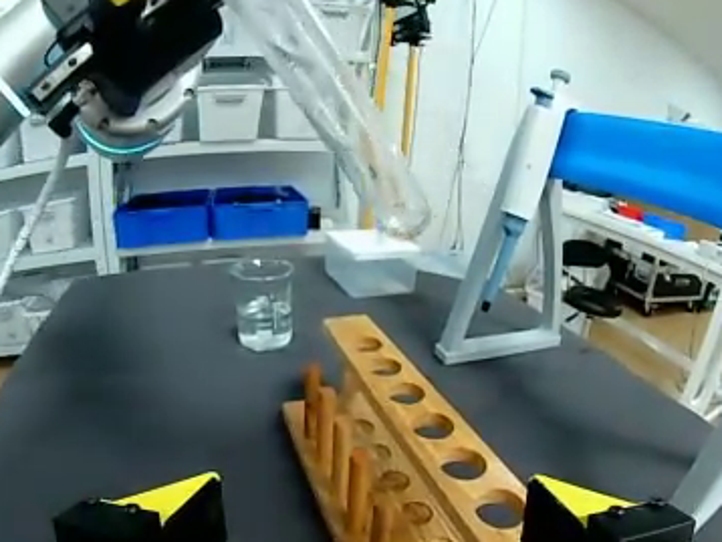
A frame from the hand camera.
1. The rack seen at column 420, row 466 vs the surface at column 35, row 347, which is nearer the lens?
the rack seen at column 420, row 466
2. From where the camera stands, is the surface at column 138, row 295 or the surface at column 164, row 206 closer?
the surface at column 138, row 295
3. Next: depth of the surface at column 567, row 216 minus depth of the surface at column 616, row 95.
-34.3in
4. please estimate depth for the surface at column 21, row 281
66.8in
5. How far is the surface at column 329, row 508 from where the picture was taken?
8.8in
